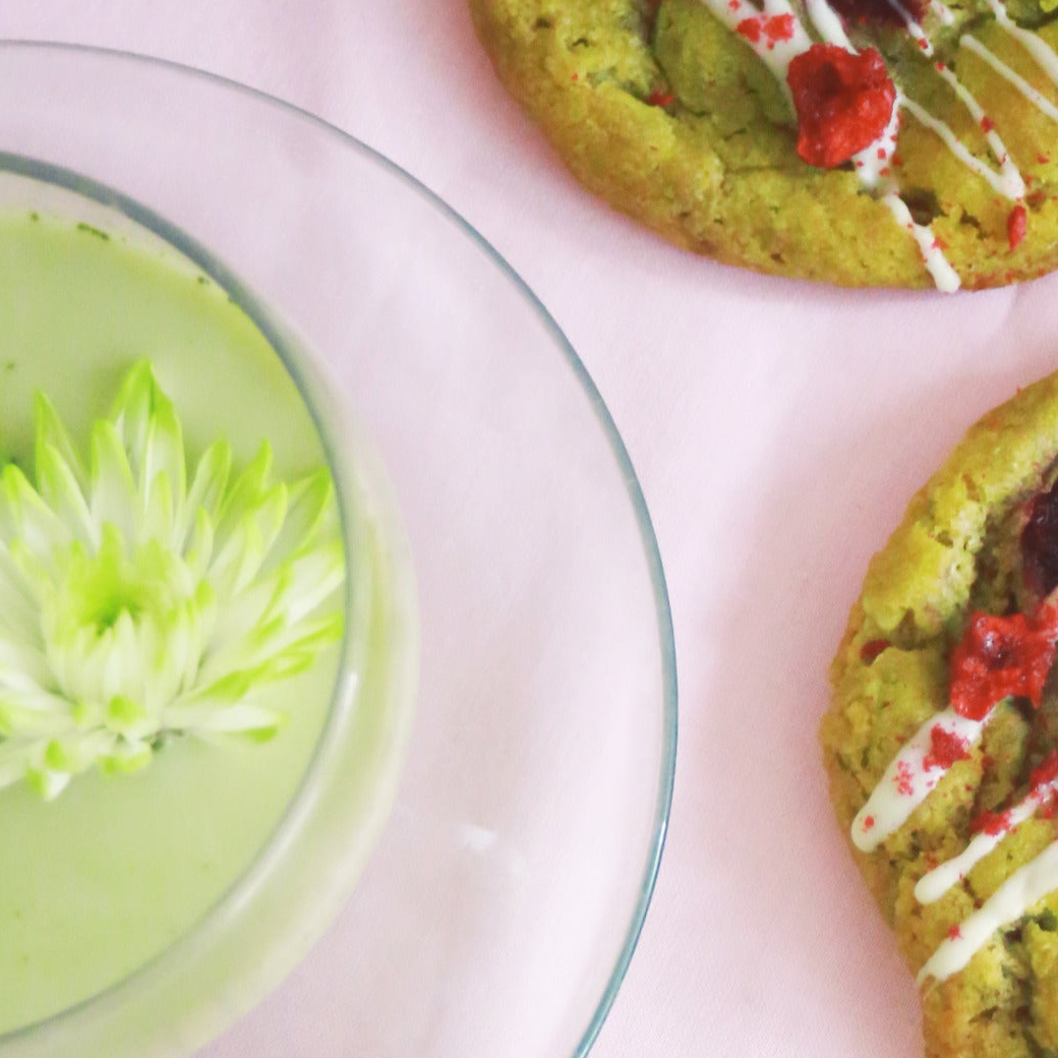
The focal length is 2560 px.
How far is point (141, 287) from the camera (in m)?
0.20
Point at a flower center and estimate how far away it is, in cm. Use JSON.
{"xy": [122, 586], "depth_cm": 19.4}
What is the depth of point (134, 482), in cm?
19.7
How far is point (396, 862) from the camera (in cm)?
23.5
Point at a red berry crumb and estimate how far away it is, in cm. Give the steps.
Position in the image: (839, 102)
Edge pixels: (829, 166), (846, 50)
Span in pixels = sqrt((846 - 829)^2 + (166 - 50)^2) = 117 px
Actual span: about 1.2 cm
Depth = focal length * actual span / span in pixels = 2560 * 1.2 / 117 = 26.3 cm
